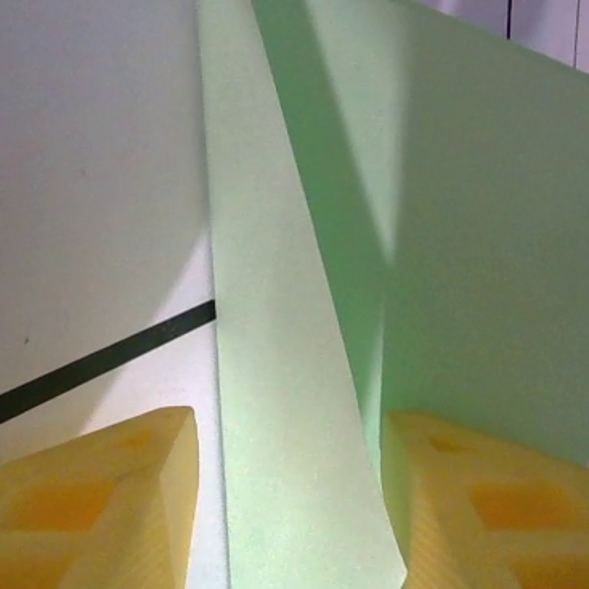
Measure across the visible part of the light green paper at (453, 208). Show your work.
True span: about 5.4 cm
Edges: (364, 419), (522, 48)
Span in the image = sqrt((522 - 364)^2 + (419 - 48)^2) = 403 px
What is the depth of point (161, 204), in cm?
10.1
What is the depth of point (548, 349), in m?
0.08
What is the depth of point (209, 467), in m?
0.12
